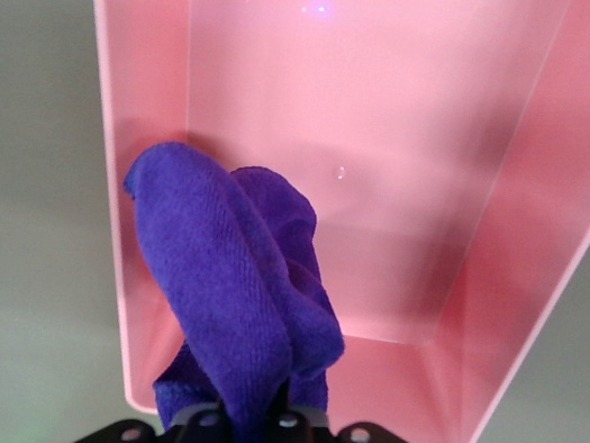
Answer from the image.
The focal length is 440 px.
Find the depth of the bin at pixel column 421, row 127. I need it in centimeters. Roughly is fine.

29 centimeters

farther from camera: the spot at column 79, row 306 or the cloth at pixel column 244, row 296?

The spot at column 79, row 306

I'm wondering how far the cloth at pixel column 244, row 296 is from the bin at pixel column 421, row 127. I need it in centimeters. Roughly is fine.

21 centimeters

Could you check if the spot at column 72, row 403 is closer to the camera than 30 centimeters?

No

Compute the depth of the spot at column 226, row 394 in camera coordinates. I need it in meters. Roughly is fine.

0.12 meters

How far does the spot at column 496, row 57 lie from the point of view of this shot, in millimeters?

269 millimeters

